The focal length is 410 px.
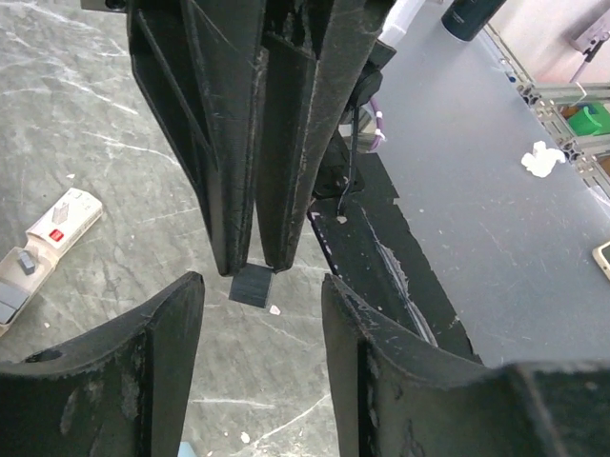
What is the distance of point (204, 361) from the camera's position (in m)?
0.326

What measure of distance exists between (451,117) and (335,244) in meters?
0.321

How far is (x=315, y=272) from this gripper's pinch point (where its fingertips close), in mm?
260

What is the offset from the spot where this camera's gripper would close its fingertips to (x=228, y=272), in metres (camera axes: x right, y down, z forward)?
(-0.008, -0.005, -0.023)

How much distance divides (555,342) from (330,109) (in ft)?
1.628

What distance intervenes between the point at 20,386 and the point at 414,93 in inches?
25.16

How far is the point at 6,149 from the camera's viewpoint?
0.341m

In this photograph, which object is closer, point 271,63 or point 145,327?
point 145,327

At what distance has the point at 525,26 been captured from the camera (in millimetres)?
1551

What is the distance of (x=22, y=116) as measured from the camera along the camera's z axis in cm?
36.1

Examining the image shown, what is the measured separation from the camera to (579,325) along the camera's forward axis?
20.22 inches

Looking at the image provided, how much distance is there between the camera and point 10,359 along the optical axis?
0.899ft

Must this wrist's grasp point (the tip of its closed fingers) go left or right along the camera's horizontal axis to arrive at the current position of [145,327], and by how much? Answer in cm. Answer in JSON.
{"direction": "left", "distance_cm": 2.0}

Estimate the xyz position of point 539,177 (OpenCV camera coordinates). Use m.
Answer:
(0.349, -0.076, 0.633)

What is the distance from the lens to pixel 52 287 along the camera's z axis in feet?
1.005

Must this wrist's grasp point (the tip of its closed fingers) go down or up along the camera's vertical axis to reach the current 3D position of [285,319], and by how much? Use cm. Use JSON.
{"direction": "down", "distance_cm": 6.4}

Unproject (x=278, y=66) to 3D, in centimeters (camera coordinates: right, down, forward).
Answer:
(-0.7, -4.4, 11.2)

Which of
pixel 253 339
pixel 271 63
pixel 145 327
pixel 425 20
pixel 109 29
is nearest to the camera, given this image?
pixel 145 327

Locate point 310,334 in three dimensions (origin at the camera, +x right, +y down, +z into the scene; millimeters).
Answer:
(4, 96, 373)

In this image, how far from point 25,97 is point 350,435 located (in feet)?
1.392

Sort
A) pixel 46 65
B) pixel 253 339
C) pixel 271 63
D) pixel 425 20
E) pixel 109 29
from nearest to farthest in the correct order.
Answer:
pixel 271 63 < pixel 253 339 < pixel 46 65 < pixel 109 29 < pixel 425 20

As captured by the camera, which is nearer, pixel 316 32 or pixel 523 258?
pixel 316 32

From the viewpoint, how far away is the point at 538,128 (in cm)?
70.6

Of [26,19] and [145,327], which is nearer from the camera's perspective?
[145,327]

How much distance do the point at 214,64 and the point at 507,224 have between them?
54.3 cm

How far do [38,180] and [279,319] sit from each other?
24.3 centimetres

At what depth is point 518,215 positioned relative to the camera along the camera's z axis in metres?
0.569
